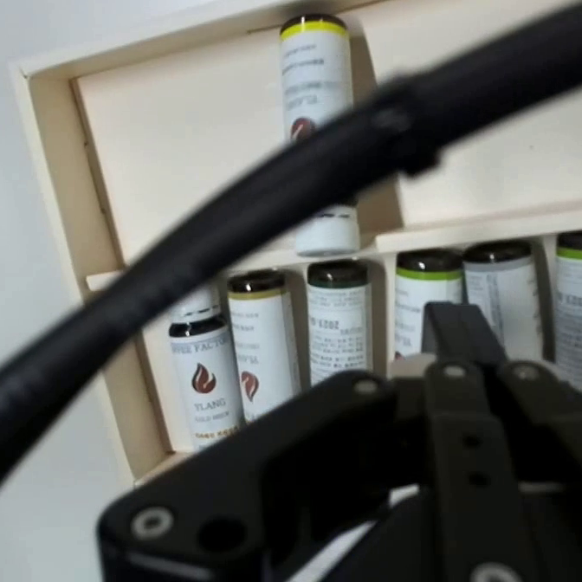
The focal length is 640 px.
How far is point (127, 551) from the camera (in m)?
0.08
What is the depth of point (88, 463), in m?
0.31
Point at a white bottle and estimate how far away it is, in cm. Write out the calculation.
Pixel: (201, 342)
Edges: (177, 372), (235, 359)
Size in the image = sqrt((235 - 177)^2 + (372 - 359)^2) = 59 px
Real size ≈ 2.3 cm
Distance from the camera = focal length * real size / size in the image = 640 * 2.3 / 59 = 24.9 cm
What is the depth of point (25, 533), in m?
0.33
